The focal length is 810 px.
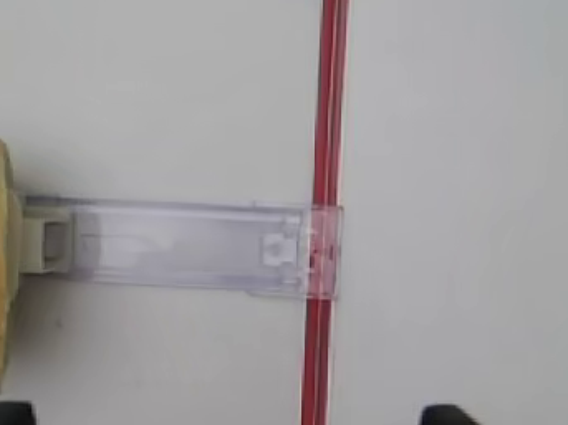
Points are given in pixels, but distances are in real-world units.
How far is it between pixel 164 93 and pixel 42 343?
0.114m

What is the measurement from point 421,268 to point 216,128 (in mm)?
101

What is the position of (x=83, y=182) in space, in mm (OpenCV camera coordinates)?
(-82, -12, 325)

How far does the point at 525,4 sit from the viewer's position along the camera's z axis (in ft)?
1.096

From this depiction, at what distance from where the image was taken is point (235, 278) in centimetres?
32.9

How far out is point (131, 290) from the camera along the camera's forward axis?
12.89 inches

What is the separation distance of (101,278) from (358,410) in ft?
0.390

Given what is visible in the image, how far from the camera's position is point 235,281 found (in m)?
0.329

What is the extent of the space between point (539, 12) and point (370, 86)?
0.072 m

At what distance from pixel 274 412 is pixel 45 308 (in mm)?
104

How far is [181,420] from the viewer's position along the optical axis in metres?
0.329

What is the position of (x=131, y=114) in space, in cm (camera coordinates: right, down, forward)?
(-6.2, -4.0, 32.6)

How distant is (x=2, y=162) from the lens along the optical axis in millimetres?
257

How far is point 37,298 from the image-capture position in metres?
0.325

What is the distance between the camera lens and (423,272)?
1.095 feet

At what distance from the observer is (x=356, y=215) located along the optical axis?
13.06 inches

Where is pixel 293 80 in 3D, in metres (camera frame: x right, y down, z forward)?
(0.004, -0.053, 0.330)

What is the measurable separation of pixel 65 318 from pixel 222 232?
0.074 m
